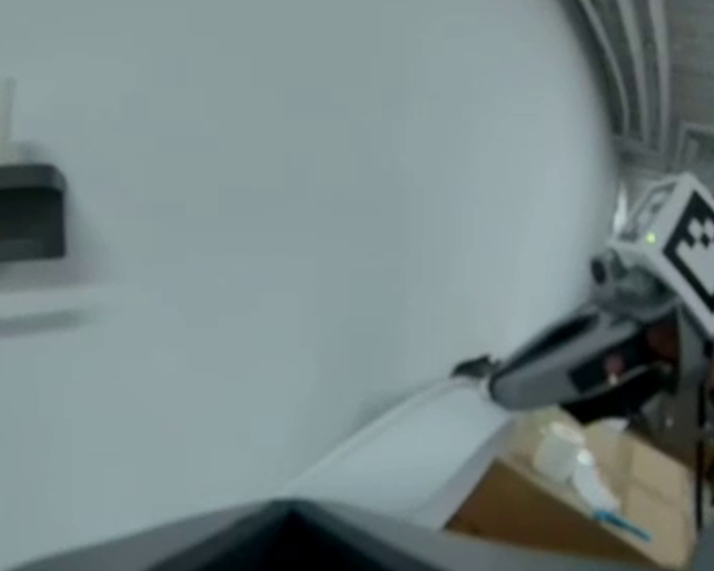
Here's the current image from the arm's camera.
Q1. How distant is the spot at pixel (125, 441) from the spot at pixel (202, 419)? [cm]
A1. 13.3 centimetres

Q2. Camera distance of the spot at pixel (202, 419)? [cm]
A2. 42.8 centimetres

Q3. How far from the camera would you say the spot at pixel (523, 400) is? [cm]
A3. 19.4 centimetres

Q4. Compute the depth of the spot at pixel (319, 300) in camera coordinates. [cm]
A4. 55.4 centimetres

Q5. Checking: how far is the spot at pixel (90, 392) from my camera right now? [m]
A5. 0.299 metres

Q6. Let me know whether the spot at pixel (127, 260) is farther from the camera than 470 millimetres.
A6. No

